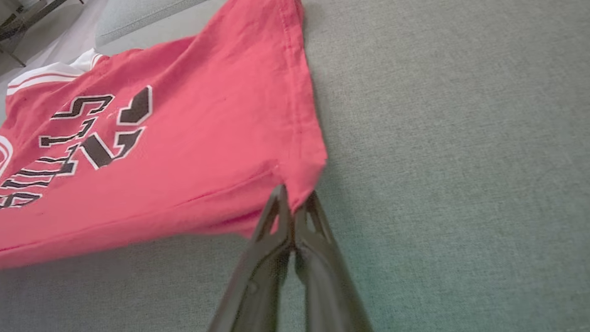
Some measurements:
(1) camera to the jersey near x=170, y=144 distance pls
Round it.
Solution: The camera is 23 centimetres from the jersey near x=170, y=144.
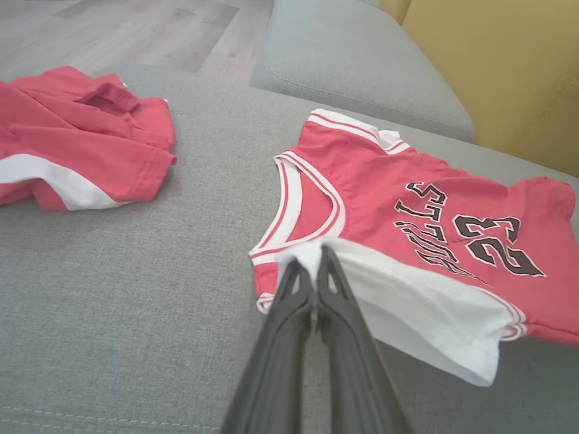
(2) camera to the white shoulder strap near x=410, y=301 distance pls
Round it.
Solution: The camera is 12 centimetres from the white shoulder strap near x=410, y=301.
